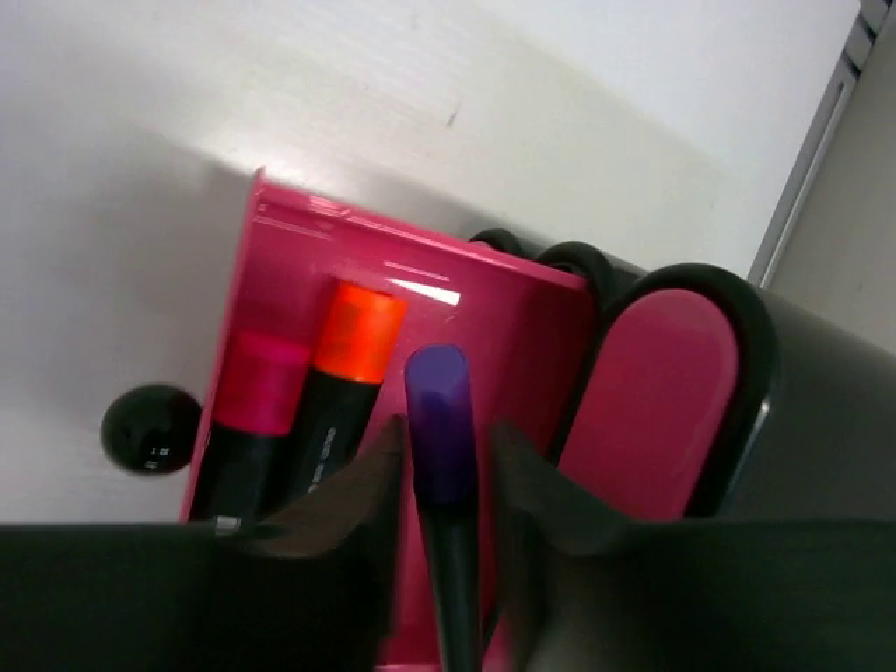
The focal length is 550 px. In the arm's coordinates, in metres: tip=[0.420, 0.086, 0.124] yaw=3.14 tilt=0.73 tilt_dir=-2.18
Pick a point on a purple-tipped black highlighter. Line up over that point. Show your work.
Purple-tipped black highlighter: pixel (444, 406)
Where the gripper would land: (372, 361)
Offset right in the image ≈ -0.011 m, ignoring height (the point only appears right of the landing spot because of the viewpoint)
Offset up in the image ≈ 0.014 m, ignoring height (the point only appears below the landing spot because of the viewpoint)
Image right, in the arm's axes = (cos(yaw), sin(yaw)) = (cos(3.14), sin(3.14)) = (-1.000, 0.002)
Image up, in the arm's axes = (-sin(yaw), cos(yaw)) = (-0.002, -1.000)
Move = offset right × image right + offset up × image up = -0.011 × (-1.000, 0.002) + 0.014 × (-0.002, -1.000) = (0.011, -0.014) m
New position = tip + move = (0.420, 0.086) + (0.011, -0.014) = (0.431, 0.072) m
Length of the move = √(0.011² + (-0.014)²) = 0.018 m
Lined up before moving (within 0.02 m)? 0.018 < 0.02, so yes
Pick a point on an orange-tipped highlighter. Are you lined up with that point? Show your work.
Orange-tipped highlighter: pixel (357, 338)
Where the gripper would land: (372, 361)
Offset right in the image ≈ -0.005 m
Offset up in the image ≈ 0.009 m
Image right, in the arm's axes = (cos(yaw), sin(yaw)) = (cos(3.14), sin(3.14)) = (-1.000, 0.002)
Image up, in the arm's axes = (-sin(yaw), cos(yaw)) = (-0.002, -1.000)
Move = offset right × image right + offset up × image up = -0.005 × (-1.000, 0.002) + 0.009 × (-0.002, -1.000) = (0.005, -0.009) m
New position = tip + move = (0.420, 0.086) + (0.005, -0.009) = (0.425, 0.077) m
Length of the move = √(0.005² + (-0.009)²) = 0.010 m
Lined up (within 0.02 m)? 0.010 < 0.02, so yes
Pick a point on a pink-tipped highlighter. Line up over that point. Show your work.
Pink-tipped highlighter: pixel (255, 394)
Where the gripper would land: (372, 361)
Offset right in the image ≈ -0.041 m
Offset up in the image ≈ -0.007 m
Image right, in the arm's axes = (cos(yaw), sin(yaw)) = (cos(3.14), sin(3.14)) = (-1.000, 0.002)
Image up, in the arm's axes = (-sin(yaw), cos(yaw)) = (-0.002, -1.000)
Move = offset right × image right + offset up × image up = -0.041 × (-1.000, 0.002) + (-0.007) × (-0.002, -1.000) = (0.041, 0.007) m
New position = tip + move = (0.420, 0.086) + (0.041, 0.007) = (0.461, 0.093) m
Length of the move = √(0.041² + 0.007²) = 0.042 m
Lined up before moving (within 0.02 m)? 0.042 ≥ 0.02, so no
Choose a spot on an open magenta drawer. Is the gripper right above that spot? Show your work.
Open magenta drawer: pixel (518, 315)
Where the gripper would land: (372, 361)
Offset right in the image ≈ 0.061 m
Offset up in the image ≈ 0.011 m
Image right, in the arm's axes = (cos(yaw), sin(yaw)) = (cos(3.14), sin(3.14)) = (-1.000, 0.002)
Image up, in the arm's axes = (-sin(yaw), cos(yaw)) = (-0.002, -1.000)
Move = offset right × image right + offset up × image up = 0.061 × (-1.000, 0.002) + 0.011 × (-0.002, -1.000) = (-0.061, -0.011) m
New position = tip + move = (0.420, 0.086) + (-0.061, -0.011) = (0.359, 0.075) m
Length of the move = √((-0.061)² + (-0.011)²) = 0.062 m
Lined up (within 0.02 m)? 0.062 ≥ 0.02, so no
